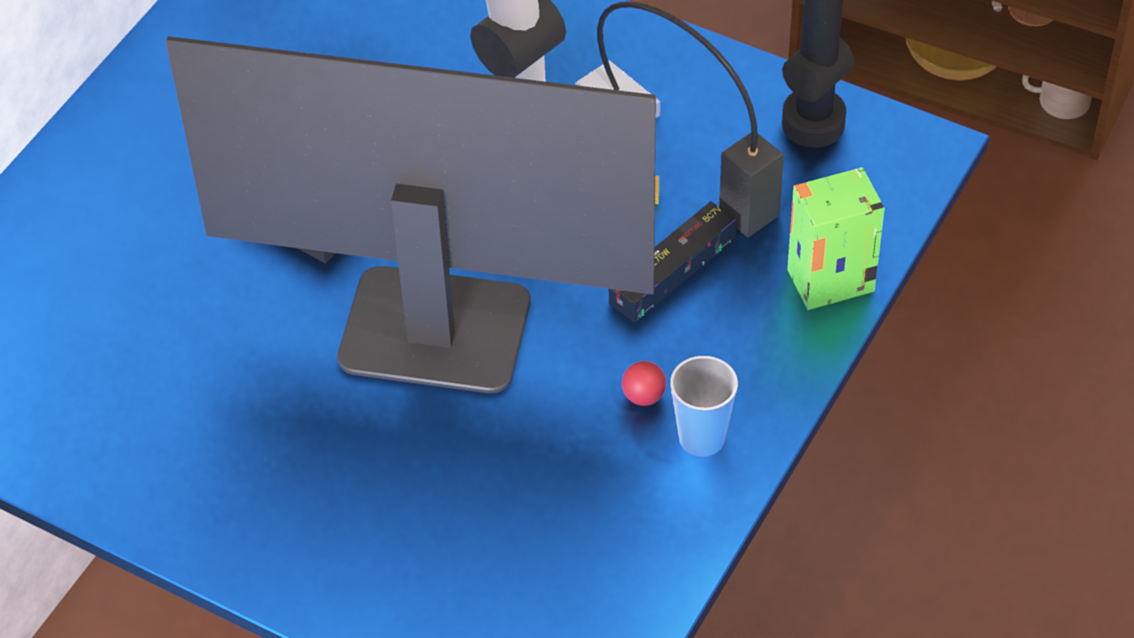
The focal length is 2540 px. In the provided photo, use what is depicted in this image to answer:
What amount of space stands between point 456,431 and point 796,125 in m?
0.634

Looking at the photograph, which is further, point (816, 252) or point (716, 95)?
point (716, 95)

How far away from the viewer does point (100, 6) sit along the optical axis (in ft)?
11.172

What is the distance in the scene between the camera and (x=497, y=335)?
314.7 cm

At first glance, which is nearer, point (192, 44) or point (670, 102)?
point (192, 44)

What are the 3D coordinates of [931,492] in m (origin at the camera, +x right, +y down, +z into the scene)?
(0.583, 0.278, 4.056)

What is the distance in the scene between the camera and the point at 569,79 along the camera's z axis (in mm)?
3424

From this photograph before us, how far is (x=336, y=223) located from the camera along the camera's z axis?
3.026m

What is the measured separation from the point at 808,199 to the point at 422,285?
47.8cm

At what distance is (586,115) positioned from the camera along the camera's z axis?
2.794 metres

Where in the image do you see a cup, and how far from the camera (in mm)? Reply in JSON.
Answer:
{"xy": [703, 403], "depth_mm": 3049}

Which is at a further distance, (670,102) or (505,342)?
(670,102)

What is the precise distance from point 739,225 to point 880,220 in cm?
23.0

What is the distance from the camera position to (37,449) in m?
3.068

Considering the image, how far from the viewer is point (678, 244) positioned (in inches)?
125.69

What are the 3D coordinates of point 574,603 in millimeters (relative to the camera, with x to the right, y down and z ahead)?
(9, 328, 2919)

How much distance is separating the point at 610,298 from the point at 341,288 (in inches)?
13.47

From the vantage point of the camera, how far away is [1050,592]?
12.919ft
